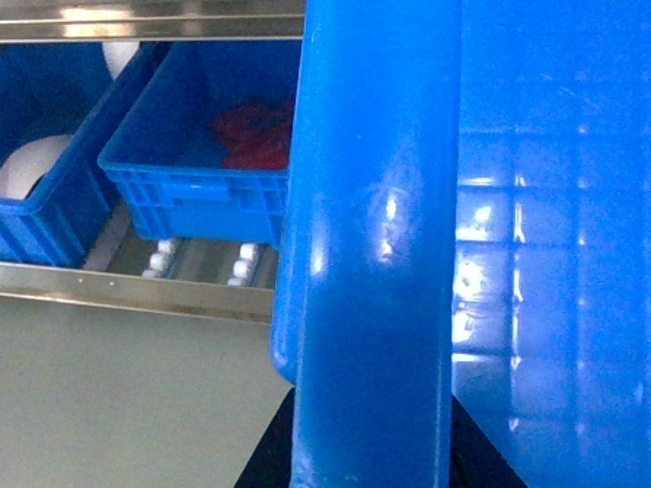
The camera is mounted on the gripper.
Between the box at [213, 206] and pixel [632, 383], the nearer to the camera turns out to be pixel [632, 383].
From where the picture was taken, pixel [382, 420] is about 6.4cm away.
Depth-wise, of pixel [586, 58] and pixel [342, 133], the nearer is pixel [342, 133].
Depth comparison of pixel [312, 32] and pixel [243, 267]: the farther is pixel [243, 267].
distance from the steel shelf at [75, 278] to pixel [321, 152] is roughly 100.7cm
